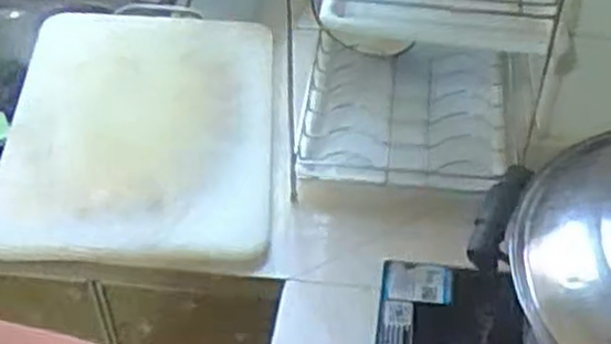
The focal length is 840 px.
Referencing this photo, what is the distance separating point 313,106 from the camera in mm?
967

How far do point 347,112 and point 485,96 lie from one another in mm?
164

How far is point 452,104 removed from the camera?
0.956 m

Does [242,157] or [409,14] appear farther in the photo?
[242,157]

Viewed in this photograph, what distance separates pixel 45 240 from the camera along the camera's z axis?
33.53 inches

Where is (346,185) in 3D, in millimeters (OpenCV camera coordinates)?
(45, 14, 894)

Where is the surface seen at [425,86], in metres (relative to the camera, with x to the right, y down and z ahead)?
(0.145, -0.102, 0.996)

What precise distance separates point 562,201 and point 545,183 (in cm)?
3.0

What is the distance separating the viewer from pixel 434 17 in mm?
744

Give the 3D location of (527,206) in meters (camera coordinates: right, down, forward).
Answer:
(0.167, 0.026, 0.617)

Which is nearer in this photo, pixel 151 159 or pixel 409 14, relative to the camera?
pixel 409 14

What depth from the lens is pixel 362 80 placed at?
1.046 meters

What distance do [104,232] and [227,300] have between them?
135mm

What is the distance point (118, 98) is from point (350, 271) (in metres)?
0.324

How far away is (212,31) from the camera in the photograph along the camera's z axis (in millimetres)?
1056

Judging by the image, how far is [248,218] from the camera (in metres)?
0.861

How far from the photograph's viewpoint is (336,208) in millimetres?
903

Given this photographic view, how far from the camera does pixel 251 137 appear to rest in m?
0.929

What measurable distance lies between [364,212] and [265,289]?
13.0cm

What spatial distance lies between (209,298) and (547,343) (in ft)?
1.335
